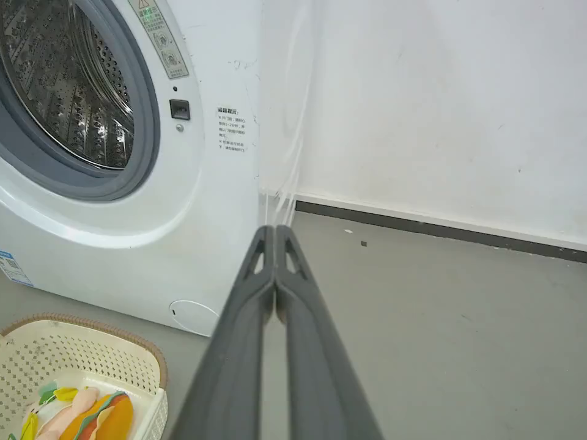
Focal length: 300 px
> How far does the spot at 480,124 lie from the point of view of this shot in m?
I'd estimate 0.754 m.
> Does the gap between the lens and the spot at 498,157 exceed 0.6 m?
Yes.
> Now find how far the spot at 524,384 is from the spot at 480,124. Measure in m.
My estimate is 0.577 m.
